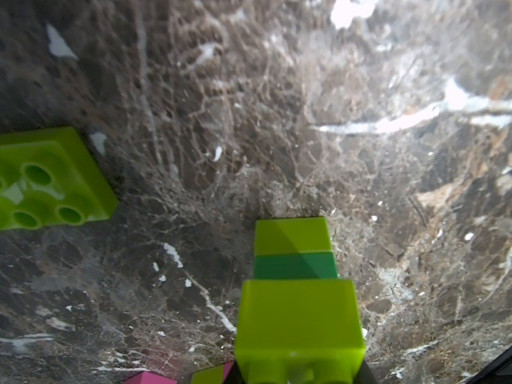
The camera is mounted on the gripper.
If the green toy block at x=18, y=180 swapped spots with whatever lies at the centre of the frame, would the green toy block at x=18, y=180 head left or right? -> Right.
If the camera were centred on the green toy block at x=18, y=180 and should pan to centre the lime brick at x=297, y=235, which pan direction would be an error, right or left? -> Left.
